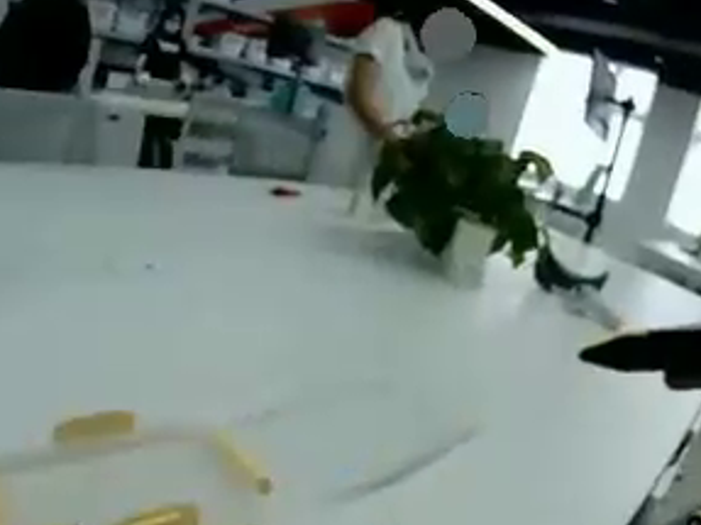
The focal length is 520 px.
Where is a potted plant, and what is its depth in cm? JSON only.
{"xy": [453, 189], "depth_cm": 90.7}
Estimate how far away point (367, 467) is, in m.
0.393
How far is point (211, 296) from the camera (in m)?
0.605
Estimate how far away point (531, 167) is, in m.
0.971
